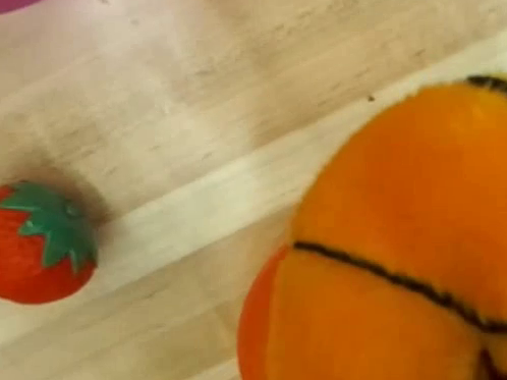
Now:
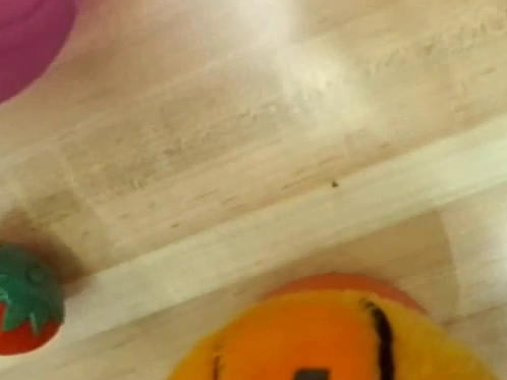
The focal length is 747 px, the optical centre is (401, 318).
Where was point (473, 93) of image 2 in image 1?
out of view
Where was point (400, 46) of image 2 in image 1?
out of view
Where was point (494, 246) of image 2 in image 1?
out of view
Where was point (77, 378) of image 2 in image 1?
[103, 339]
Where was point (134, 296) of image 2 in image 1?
[165, 239]
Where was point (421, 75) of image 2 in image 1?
out of view
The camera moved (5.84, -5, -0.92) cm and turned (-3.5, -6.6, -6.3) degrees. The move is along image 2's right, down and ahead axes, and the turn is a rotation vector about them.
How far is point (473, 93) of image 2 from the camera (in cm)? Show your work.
In image 1: out of view, so can't triangulate
Estimated depth ≈ 28.0 cm
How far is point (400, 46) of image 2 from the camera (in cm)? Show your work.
In image 1: out of view, so can't triangulate
Estimated depth ≈ 27.1 cm
